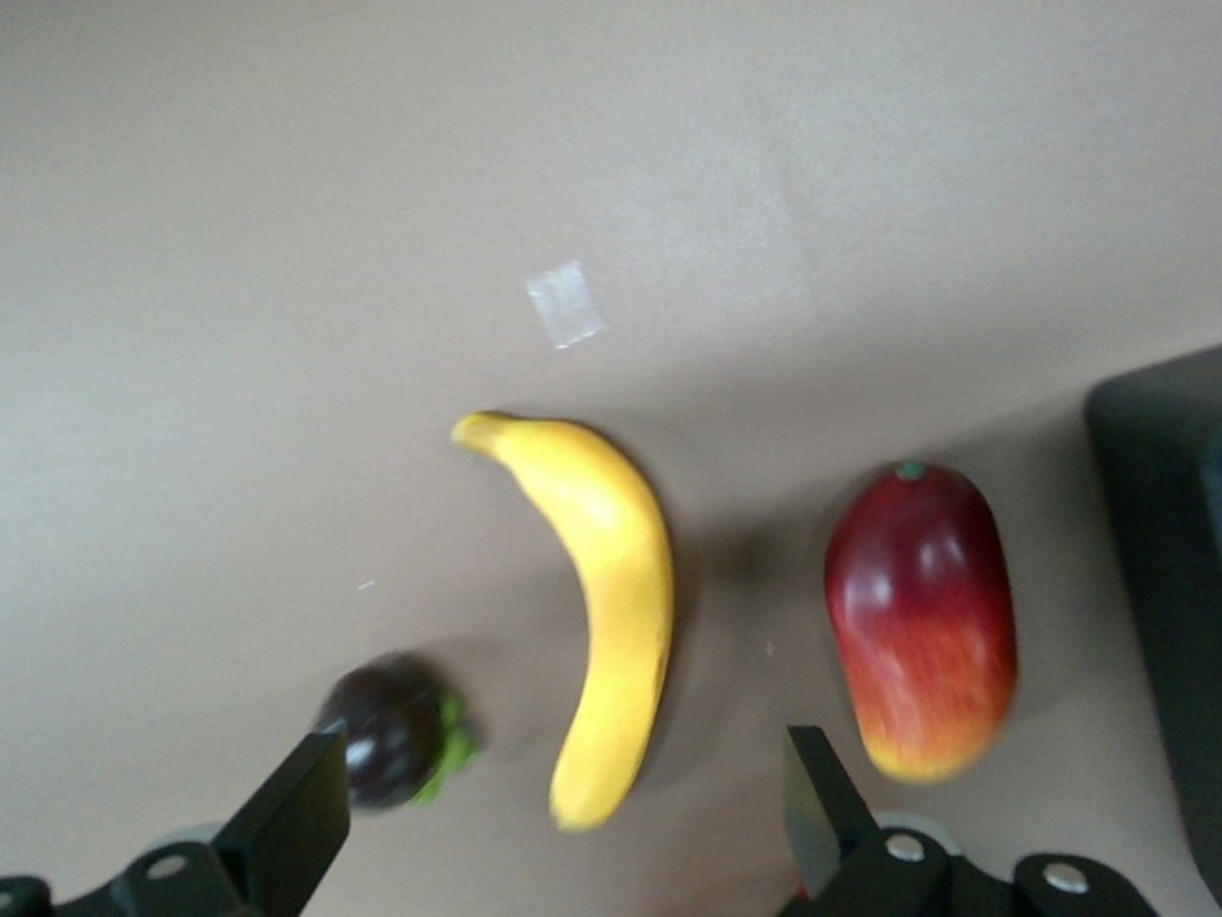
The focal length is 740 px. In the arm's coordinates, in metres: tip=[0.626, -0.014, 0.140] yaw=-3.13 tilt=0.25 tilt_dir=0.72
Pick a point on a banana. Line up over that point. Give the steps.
Banana: pixel (611, 612)
Where the gripper would land: (653, 547)
Offset right in the image ~ -0.015 m
Offset up in the image ~ -0.026 m
Image right, in the arm's axes = (cos(yaw), sin(yaw)) = (cos(-3.13), sin(-3.13)) = (-1.000, -0.012)
Image up, in the arm's axes = (-sin(yaw), cos(yaw)) = (0.012, -1.000)
Move = offset right * image right + offset up * image up = -0.015 * (-1.000, -0.012) + (-0.026) * (0.012, -1.000) = (0.015, 0.026) m
Goal = tip + move = (0.626, -0.014) + (0.015, 0.026) = (0.641, 0.012) m
Distance to move = sqrt(0.015**2 + 0.026**2) = 0.030 m
Lined up before the move (within 0.02 m)? 0.030 >= 0.02, so no
